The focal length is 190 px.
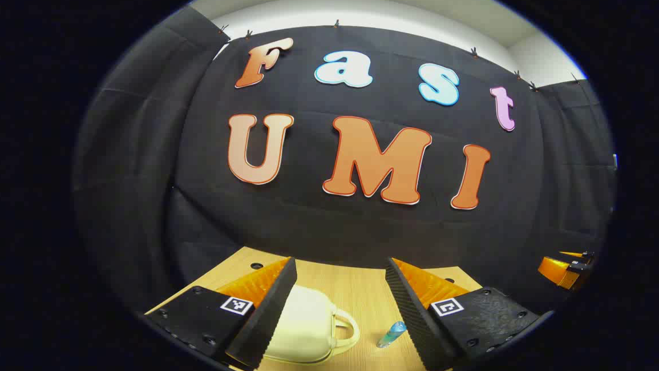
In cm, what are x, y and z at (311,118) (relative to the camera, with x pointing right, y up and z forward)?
(-7.1, 29.1, 65.6)

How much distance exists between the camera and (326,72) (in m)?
0.607

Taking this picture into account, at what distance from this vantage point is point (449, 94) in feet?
1.750

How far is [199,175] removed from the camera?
29.83 inches

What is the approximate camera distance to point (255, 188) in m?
0.746

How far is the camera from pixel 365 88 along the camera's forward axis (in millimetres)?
604

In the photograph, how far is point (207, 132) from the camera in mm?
710

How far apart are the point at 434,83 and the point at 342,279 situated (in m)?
1.101

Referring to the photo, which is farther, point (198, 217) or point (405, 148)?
point (198, 217)

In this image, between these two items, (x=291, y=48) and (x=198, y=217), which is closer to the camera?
(x=291, y=48)

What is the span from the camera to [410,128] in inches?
23.98

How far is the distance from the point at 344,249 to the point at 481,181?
0.705m

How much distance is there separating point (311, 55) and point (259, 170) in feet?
2.023

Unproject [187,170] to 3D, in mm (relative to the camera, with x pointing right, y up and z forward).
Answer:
(-766, 82, 758)

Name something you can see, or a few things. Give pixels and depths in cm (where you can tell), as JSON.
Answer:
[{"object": "little blue skin care bottle", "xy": [392, 334]}, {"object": "small cream suitcase", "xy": [306, 326]}, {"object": "light wooden table", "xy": [355, 293], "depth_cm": 70.7}]

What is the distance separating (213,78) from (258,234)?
3.150 feet

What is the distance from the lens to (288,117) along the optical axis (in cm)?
66.2
